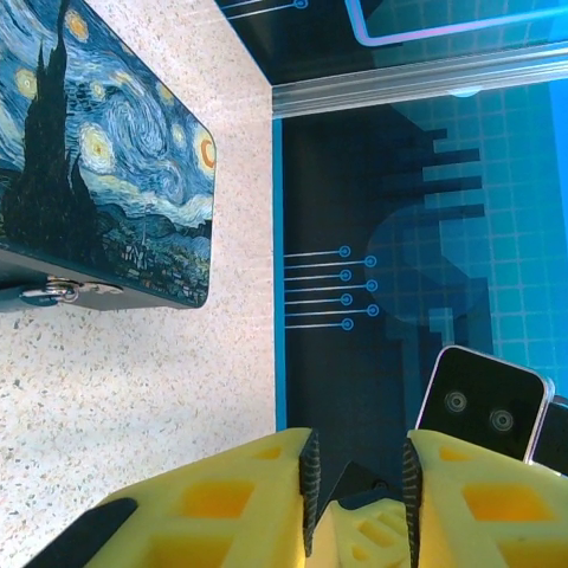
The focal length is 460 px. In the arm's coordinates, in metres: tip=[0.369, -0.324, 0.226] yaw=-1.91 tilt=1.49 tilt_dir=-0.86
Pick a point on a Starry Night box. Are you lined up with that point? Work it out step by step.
Starry Night box: pixel (95, 165)
Spot straight below the gripper: left of the image
Error right in the image ≈ 0.032 m
Error up in the image ≈ 0.141 m
Image right, in the arm's axes = (cos(yaw), sin(yaw)) = (cos(-1.91), sin(-1.91)) = (-0.333, -0.943)
Image up, in the arm's axes = (-sin(yaw), cos(yaw)) = (0.943, -0.333)
Move = error right × image right + error up × image up = 0.032 × (-0.333, -0.943) + 0.141 × (0.943, -0.333) = (0.122, -0.077) m
Target = tip + move = (0.369, -0.324) + (0.122, -0.077) = (0.491, -0.401) m
Distance to move = √(0.122² + (-0.077)²) = 0.144 m
Lined up (within 0.02 m)? 0.144 ≥ 0.02, so no
